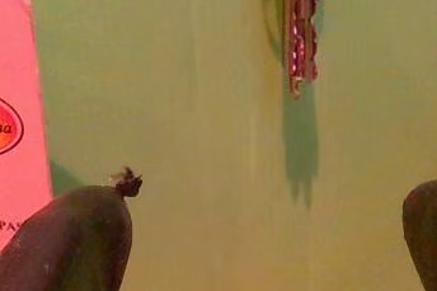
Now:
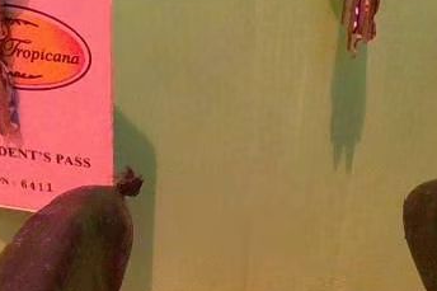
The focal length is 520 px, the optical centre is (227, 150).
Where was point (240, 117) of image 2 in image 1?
[191, 164]
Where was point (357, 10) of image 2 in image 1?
[294, 54]
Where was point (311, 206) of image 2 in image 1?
[274, 243]
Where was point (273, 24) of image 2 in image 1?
[215, 72]
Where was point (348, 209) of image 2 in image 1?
[312, 243]
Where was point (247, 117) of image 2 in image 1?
[197, 163]
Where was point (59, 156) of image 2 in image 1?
[0, 223]
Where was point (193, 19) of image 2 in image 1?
[132, 74]
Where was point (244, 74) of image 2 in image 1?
[190, 122]
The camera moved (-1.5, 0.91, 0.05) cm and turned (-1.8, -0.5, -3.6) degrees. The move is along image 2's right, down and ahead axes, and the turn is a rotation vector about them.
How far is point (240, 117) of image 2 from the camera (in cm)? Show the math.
Match in image 1: (191, 164)
Lens distortion: small
Without the rotation = (191, 164) rotated by (1.8, 0.5, 3.6) degrees = (195, 146)
Parallax in x = 195 - 240 = -45 px
Pixels from centre = 195 - 227 = -32 px
Depth = (focal length * move right - pixels from centre * move ahead) / parallax = (520 * (-1.5) - (-32) * 0.05) / (-45) = (-780 - (-1.6)) / (-45) = -778.4 / (-45) = 17.3 cm
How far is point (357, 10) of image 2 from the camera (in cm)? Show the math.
Match in image 1: (294, 54)
Lens distortion: small
Without the rotation = (294, 54) rotated by (1.8, 0.5, 3.6) degrees = (306, 41)
Parallax in x = 306 - 357 = -51 px
Pixels from centre = 306 - 227 = 79 px
Depth = (focal length * move right - pixels from centre * move ahead) / parallax = (520 * (-1.5) - 79 * 0.05) / (-51) = (-780 - 3.95) / (-51) = -783.95 / (-51) = 15.4 cm
